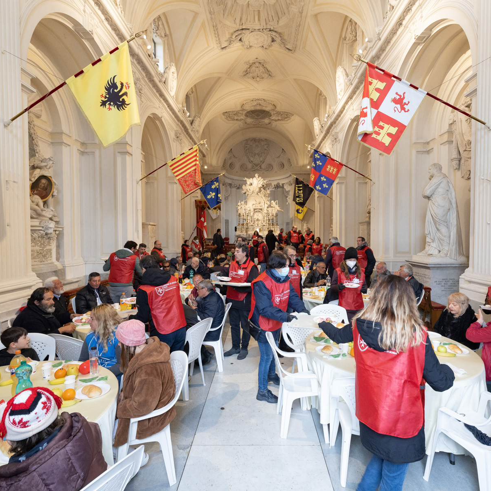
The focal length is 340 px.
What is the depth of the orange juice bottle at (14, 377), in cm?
276.2
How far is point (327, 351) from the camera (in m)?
3.222
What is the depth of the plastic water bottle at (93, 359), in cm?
275.9
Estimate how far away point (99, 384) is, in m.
2.452
